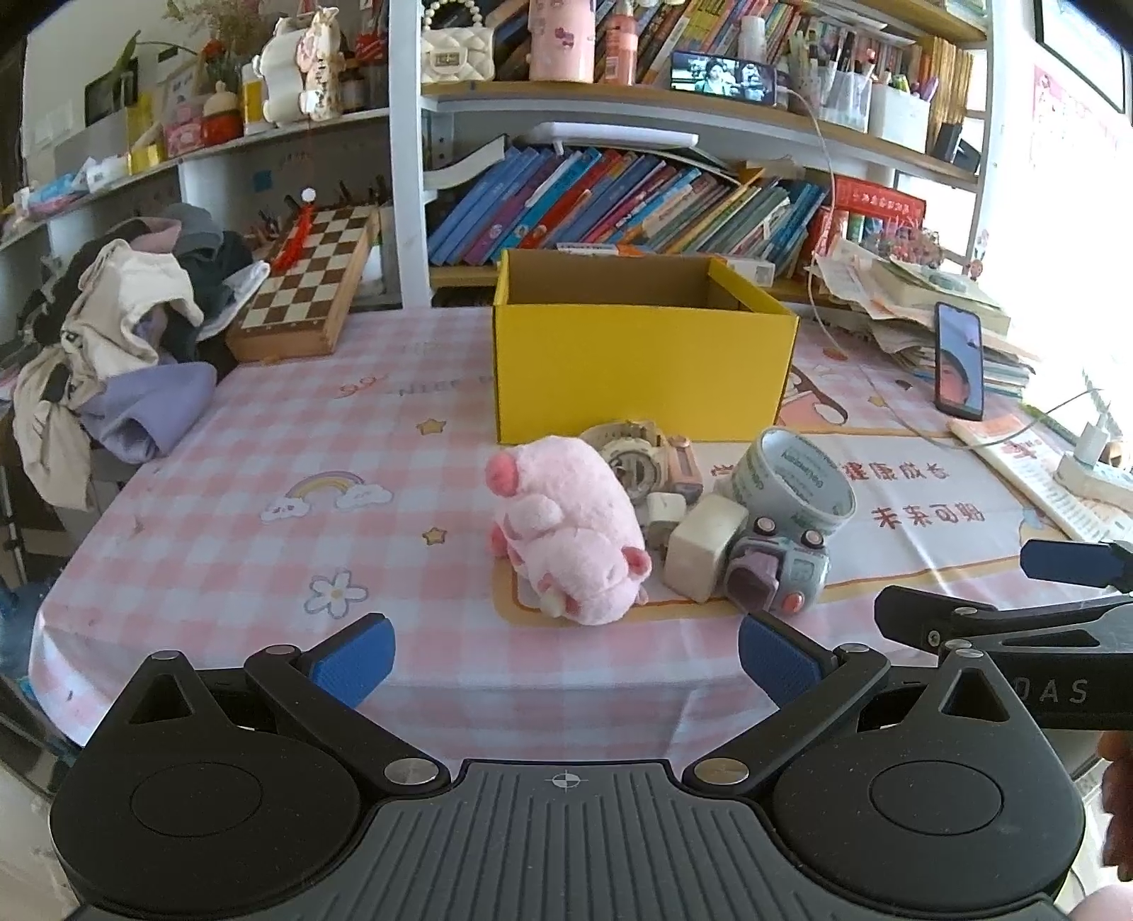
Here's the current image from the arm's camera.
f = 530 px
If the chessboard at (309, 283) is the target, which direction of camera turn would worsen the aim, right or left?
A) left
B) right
B) right
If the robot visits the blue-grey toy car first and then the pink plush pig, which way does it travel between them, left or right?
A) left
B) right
A) left
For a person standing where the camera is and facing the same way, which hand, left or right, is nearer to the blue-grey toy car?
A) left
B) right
B) right
